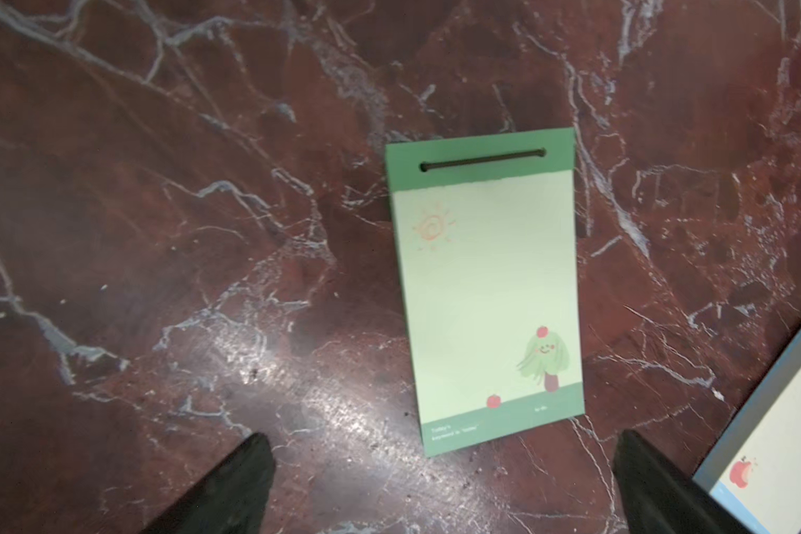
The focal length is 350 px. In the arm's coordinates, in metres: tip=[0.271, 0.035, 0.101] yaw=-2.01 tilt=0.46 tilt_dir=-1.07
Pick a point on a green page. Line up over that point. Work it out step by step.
Green page: at (483, 217)
Spot straight below the gripper: (392, 334)
Gap right in the picture ≈ 0.041 m
Gap up in the picture ≈ 0.056 m
Picture right, in the arm's axes = (cos(yaw), sin(yaw)) = (cos(-2.01), sin(-2.01)) = (-0.425, -0.905)
Picture up, in the arm's axes = (-sin(yaw), cos(yaw)) = (0.905, -0.425)
Move = gap right · picture right + gap up · picture up = 0.041 · (-0.425, -0.905) + 0.056 · (0.905, -0.425) = (0.033, -0.061) m
Goal = tip + move = (0.271, 0.035) + (0.033, -0.061) = (0.304, -0.026) m
Length of the move = √(0.033² + (-0.061)²) = 0.069 m
Lined up before the move (within 0.02 m)? 0.069 ≥ 0.02, so no
